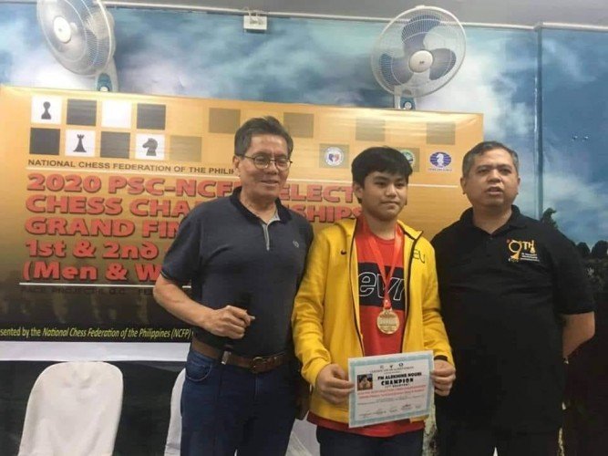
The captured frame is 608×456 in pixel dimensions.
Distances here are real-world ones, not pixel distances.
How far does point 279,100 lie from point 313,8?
651 mm

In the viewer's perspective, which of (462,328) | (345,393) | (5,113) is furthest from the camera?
(5,113)

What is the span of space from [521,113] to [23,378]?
3.62 metres

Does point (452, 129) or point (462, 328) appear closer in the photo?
point (462, 328)

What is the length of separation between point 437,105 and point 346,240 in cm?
180

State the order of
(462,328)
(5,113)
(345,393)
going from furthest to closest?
(5,113) > (462,328) > (345,393)

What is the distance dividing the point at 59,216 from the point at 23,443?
1281mm

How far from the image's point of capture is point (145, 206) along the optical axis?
271cm

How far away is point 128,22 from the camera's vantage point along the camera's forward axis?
295 centimetres

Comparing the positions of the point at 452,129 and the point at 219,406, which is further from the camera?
the point at 452,129

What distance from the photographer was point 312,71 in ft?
9.84

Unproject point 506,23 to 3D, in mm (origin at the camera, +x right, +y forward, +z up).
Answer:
(1391, 3113, 1407)

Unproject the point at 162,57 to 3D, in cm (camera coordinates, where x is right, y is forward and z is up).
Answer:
(-92, 295, 111)

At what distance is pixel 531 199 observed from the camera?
310 cm

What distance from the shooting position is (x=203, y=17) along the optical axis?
2.98 meters

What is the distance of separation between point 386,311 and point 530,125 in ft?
7.10

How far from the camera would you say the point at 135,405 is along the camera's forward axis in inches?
112

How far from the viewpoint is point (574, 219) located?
3109 mm

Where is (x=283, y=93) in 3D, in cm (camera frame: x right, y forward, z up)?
(-14, 298, 88)

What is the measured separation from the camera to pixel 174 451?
8.54 feet

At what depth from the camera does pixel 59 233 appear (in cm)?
266

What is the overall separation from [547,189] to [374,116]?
132cm
